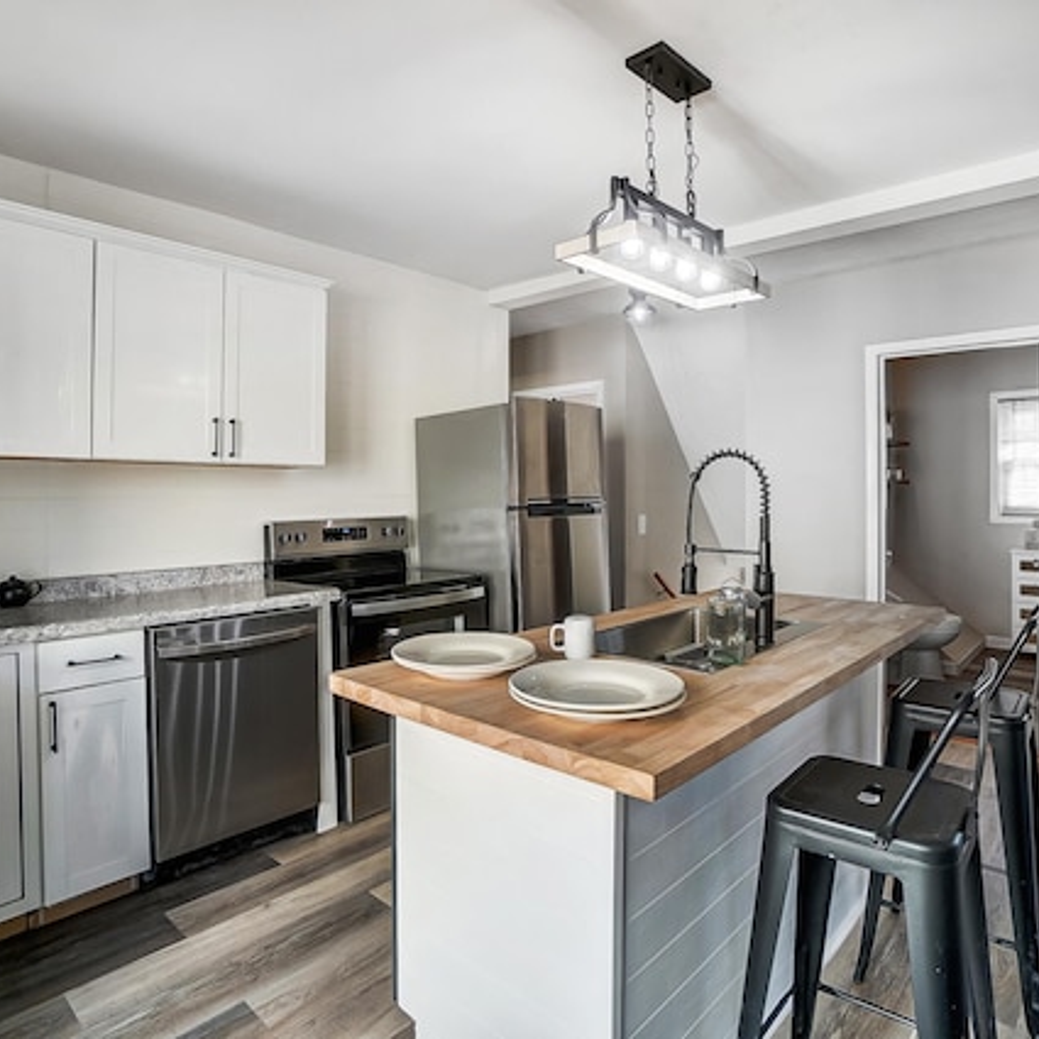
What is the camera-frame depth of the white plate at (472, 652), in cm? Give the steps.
Edge pixels: (390, 655), (537, 655)
Real span across the line of sight ≈ 34.3 cm
Apparent span = 537 - 390 = 147 px
Focal length ≈ 710 px
Depth = focal length * real span / apparent span = 710 * 34.3 / 147 = 165.7 cm
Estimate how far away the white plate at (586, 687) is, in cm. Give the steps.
Edge pixels: (508, 687), (686, 687)
Real span across the line of sight ≈ 35.7 cm
Apparent span = 686 - 508 = 178 px
Depth = focal length * real span / apparent span = 710 * 35.7 / 178 = 142.4 cm
